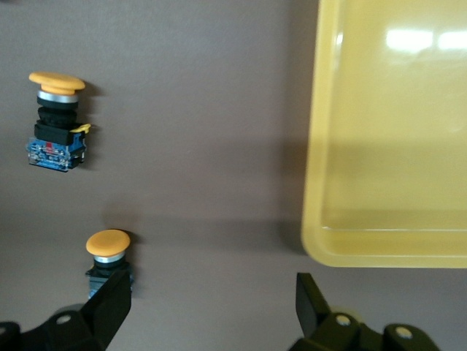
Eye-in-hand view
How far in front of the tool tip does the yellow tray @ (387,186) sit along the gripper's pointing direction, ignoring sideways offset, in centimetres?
11.0 cm
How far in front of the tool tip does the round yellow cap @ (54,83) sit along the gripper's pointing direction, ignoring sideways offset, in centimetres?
6.9 cm
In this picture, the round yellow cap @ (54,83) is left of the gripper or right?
left
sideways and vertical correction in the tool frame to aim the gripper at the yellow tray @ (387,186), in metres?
right 0.158 m, up 0.037 m
